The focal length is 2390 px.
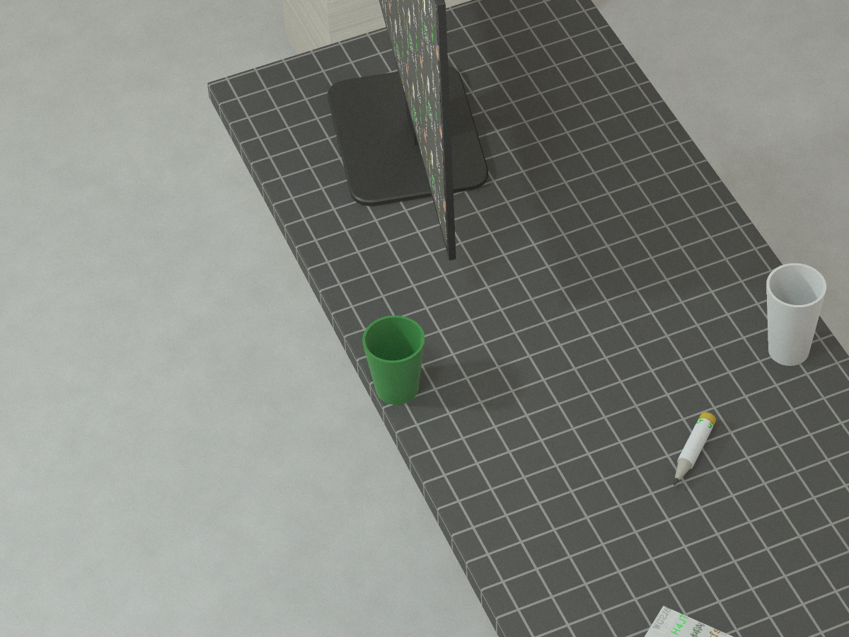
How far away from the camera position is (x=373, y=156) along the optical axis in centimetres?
292.4

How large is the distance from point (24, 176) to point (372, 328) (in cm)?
137.9

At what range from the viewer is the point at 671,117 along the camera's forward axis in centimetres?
296.3

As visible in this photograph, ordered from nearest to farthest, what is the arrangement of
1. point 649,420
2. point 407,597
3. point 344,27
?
point 649,420 → point 407,597 → point 344,27

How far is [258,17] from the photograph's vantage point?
4103 millimetres

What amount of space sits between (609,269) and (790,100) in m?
1.220

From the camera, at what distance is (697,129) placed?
152.80 inches

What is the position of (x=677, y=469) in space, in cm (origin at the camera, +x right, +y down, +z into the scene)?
(27.3, 16.3, 258.6)

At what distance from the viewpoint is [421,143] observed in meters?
2.765

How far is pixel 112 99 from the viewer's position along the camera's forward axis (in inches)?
156.75

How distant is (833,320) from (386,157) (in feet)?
3.175

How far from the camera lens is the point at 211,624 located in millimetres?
3280

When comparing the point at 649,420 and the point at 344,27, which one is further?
the point at 344,27

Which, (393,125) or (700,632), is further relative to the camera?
(393,125)

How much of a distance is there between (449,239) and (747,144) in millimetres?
1307

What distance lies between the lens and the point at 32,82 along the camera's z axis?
401.6cm

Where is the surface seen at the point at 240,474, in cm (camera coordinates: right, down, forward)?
(-26.6, 22.5, 345.0)
